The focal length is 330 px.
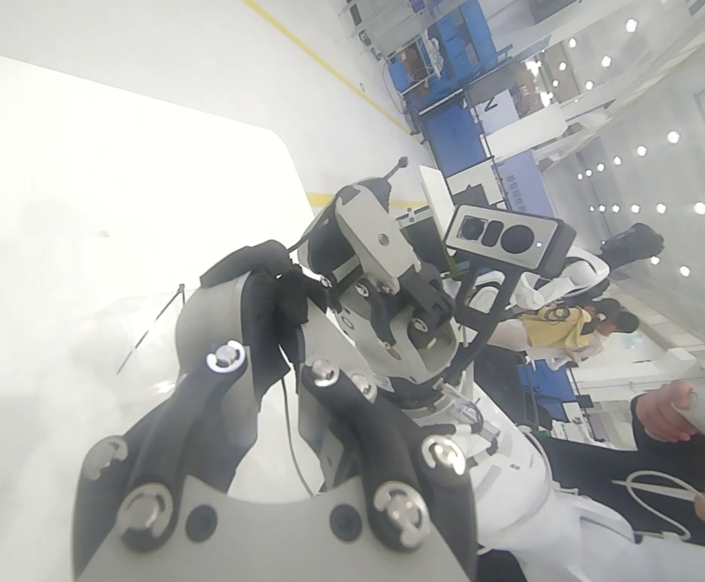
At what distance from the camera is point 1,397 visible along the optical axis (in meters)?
0.198

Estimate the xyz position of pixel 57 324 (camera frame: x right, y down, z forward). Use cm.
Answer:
(-25.3, 3.0, 24.1)

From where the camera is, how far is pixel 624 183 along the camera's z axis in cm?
750.1

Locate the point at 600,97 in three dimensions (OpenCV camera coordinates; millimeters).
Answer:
(4247, -3464, 7002)

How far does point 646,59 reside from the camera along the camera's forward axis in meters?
6.797

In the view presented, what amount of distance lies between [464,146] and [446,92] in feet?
3.061

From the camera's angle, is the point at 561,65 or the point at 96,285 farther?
the point at 561,65

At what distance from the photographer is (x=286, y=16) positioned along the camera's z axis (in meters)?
2.749

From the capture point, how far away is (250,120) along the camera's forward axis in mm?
1915

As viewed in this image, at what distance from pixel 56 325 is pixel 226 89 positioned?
1981 millimetres

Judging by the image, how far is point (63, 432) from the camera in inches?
8.94

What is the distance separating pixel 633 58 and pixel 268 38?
722.1cm

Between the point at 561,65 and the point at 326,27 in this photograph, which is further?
the point at 561,65

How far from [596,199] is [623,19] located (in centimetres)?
296.7

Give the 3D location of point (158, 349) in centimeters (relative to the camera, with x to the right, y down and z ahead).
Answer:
(-20.6, 6.2, 31.8)

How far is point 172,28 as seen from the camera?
1.486 metres

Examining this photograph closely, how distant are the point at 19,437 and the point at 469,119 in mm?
6932

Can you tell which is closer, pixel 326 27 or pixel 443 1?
pixel 326 27

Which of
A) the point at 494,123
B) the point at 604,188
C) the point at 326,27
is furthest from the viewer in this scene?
the point at 604,188

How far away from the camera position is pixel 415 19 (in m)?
4.890

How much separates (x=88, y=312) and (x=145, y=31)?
1743mm

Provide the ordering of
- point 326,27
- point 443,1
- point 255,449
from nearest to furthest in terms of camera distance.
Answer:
point 255,449, point 326,27, point 443,1

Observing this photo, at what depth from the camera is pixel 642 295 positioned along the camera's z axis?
764.2 cm
